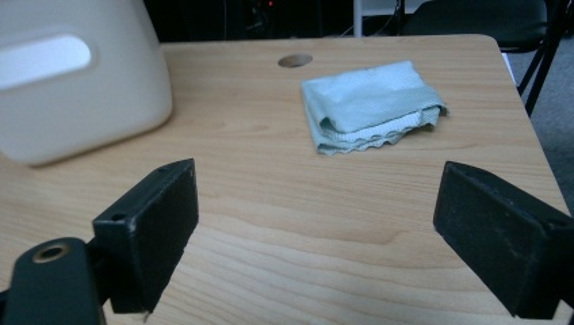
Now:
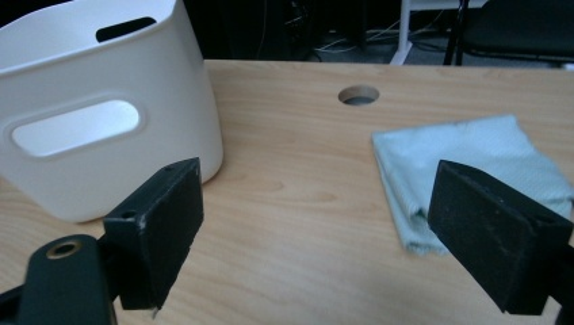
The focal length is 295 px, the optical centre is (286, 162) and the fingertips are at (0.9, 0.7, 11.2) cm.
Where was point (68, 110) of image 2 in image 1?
[21, 42]
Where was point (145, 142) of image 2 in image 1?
[95, 80]
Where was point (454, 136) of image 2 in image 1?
[365, 77]
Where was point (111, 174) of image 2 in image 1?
[65, 112]
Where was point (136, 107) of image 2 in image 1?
[86, 45]
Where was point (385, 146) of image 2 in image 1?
[309, 88]
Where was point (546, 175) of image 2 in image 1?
[425, 94]
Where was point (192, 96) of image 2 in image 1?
[140, 42]
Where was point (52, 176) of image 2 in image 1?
[6, 111]
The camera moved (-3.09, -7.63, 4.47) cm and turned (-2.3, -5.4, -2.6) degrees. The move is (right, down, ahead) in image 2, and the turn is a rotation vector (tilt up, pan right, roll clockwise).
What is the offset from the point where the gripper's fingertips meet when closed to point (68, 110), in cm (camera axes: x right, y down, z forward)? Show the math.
In image 1: (21, 42)
Lens distortion: small
Without the rotation = (21, 42) rotated by (2.3, 5.4, 2.6) degrees = (69, 27)
Disparity in y = 27 - 110 = -83 px
Pixels from centre = 27 - 162 = -135 px
Depth = (focal length * move down - pixels from centre * move ahead) / disparity = (295 * (-7.63) - (-135) * 4.47) / (-83) = (-2250.85 - (-603.45)) / (-83) = -1647.4 / (-83) = 19.8 cm
Right of the camera: about -14.8 cm
Down from the camera: about -3.5 cm
From the fingertips = (right, down, depth) - fingertips = (-14.8, -3.5, 19.8) - (0.9, 0.7, 11.2) = (-15.7, -4.2, 8.6) cm
Between the fingers? no
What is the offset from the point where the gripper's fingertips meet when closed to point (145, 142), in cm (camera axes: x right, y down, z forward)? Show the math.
In image 1: (95, 80)
Lens distortion: small
Without the rotation = (95, 80) rotated by (2.3, 5.4, 2.6) degrees = (134, 64)
Disparity in y = 64 - 142 = -78 px
Pixels from centre = 64 - 162 = -98 px
Depth = (focal length * move down - pixels from centre * move ahead) / disparity = (295 * (-7.63) - (-98) * 4.47) / (-78) = (-2250.85 - (-438.06)) / (-78) = -1812.79 / (-78) = 23.2 cm
Right of the camera = (x - centre x) * depth / focal length = (145 - 286) * 23.2 / 295 = -11.1 cm
Down from the camera = (y - centre y) * depth / focal length = (142 - 162) * 23.2 / 295 = -1.6 cm
From the fingertips = (right, down, depth) - fingertips = (-11.1, -1.6, 23.2) - (0.9, 0.7, 11.2) = (-12.0, -2.3, 12.0) cm
Between the fingers? no
